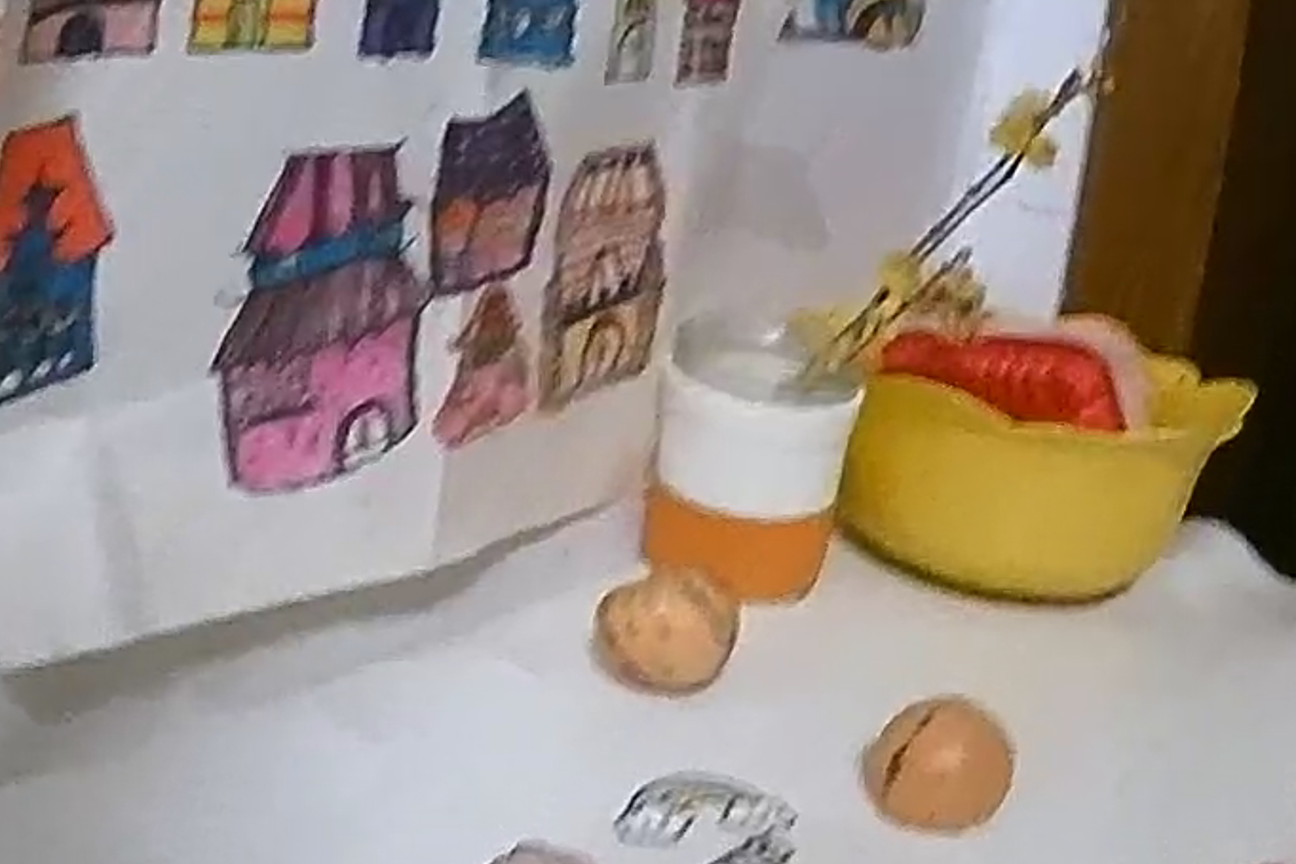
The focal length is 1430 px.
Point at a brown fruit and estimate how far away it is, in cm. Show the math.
Pixel: (941, 760)
Edges: (863, 764), (1013, 764)
Size in pixels = 1013 - 863 = 150 px
Physical size ≈ 5.0 cm
Distance = focal length * physical size / size in pixels = 1430 * 5.0 / 150 = 47.7 cm
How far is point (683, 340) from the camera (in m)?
0.591
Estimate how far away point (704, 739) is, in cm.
49.5
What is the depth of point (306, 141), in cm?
41.0
